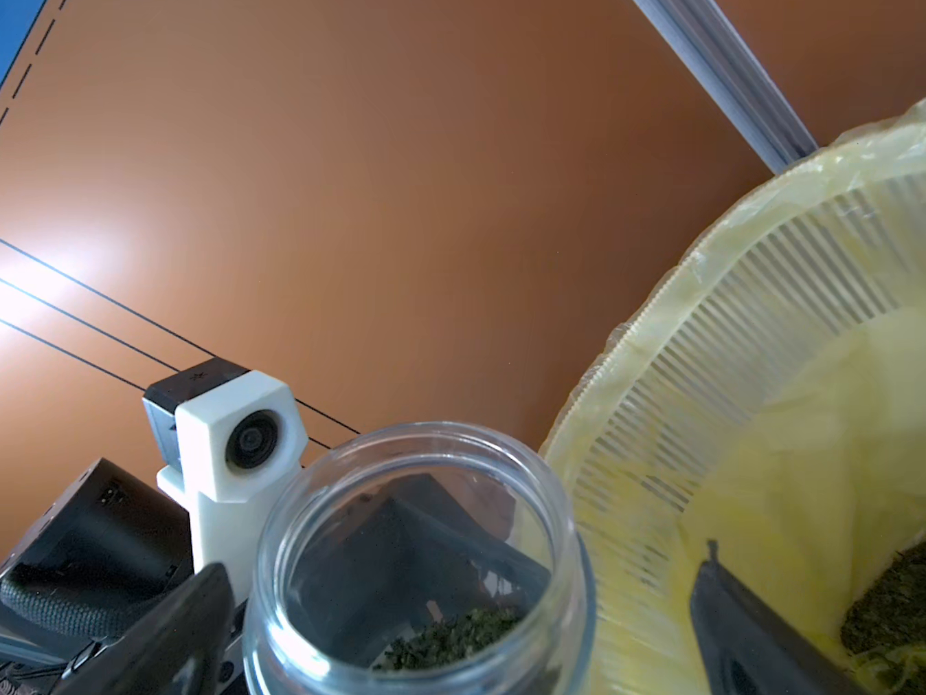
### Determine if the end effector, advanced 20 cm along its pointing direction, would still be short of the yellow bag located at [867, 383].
no

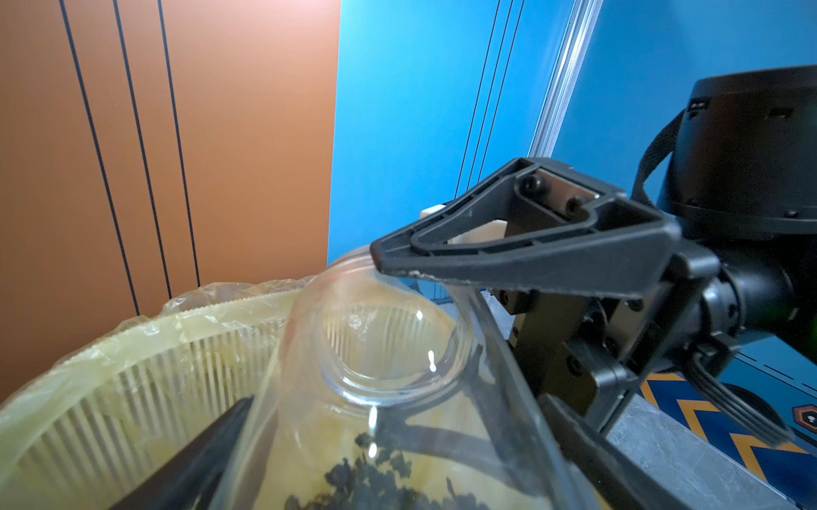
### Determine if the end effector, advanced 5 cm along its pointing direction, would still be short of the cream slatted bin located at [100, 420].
no

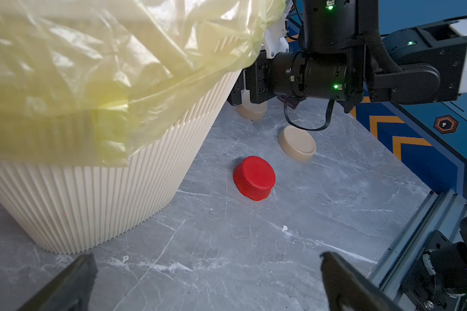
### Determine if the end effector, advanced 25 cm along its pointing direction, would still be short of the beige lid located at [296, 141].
yes

